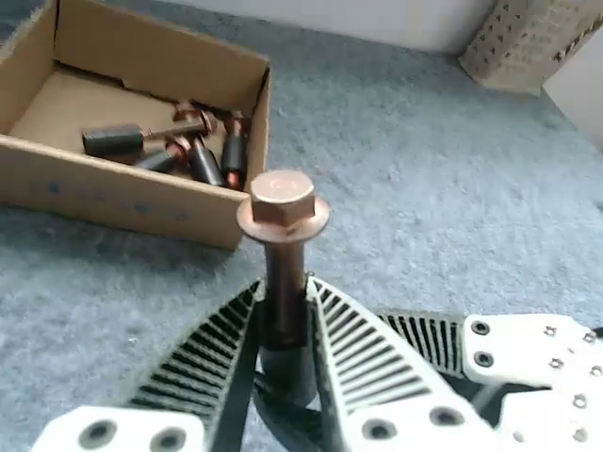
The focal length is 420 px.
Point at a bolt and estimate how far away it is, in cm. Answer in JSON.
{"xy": [284, 208], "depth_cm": 9.6}
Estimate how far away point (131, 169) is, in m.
0.22
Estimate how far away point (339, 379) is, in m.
0.09
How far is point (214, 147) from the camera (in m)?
0.32
